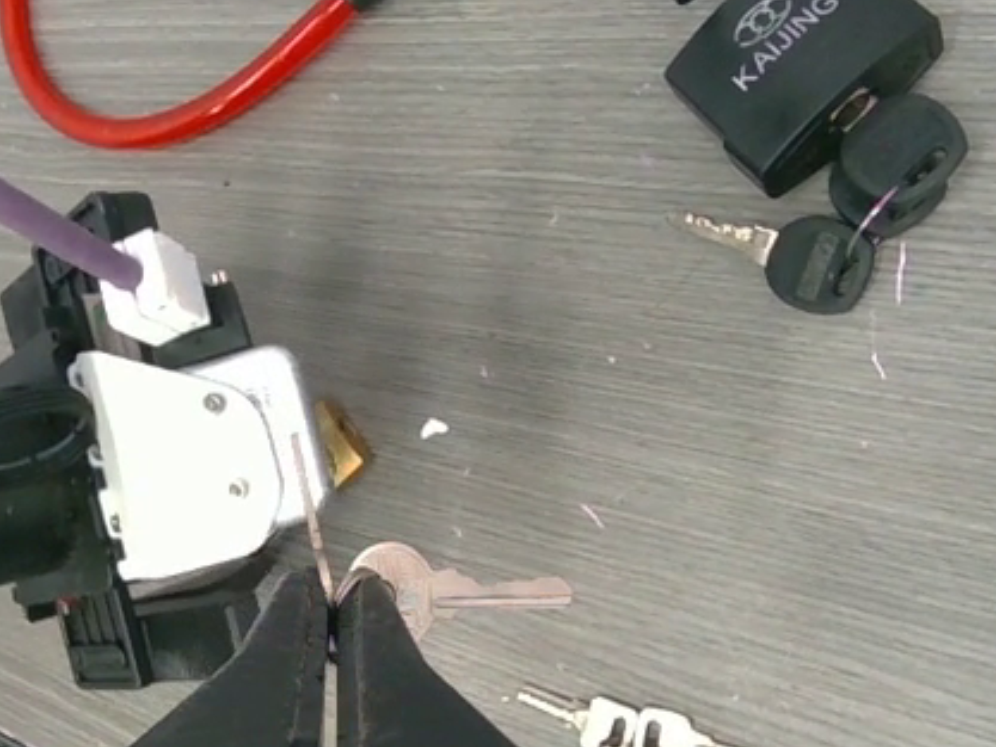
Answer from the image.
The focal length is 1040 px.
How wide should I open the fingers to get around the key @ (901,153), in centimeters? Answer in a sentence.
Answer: A gripper closing on the key @ (901,153) needs an opening of about 2.9 cm.
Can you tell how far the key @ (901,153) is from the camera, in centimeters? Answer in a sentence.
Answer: In this image, the depth of the key @ (901,153) is roughly 26.6 cm.
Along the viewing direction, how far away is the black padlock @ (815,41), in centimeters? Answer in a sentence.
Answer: The black padlock @ (815,41) appears at a camera distance of 27.2 cm.
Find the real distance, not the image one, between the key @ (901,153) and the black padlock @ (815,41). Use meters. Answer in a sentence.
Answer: distance from the key @ (901,153) to the black padlock @ (815,41) is roughly 0.038 m
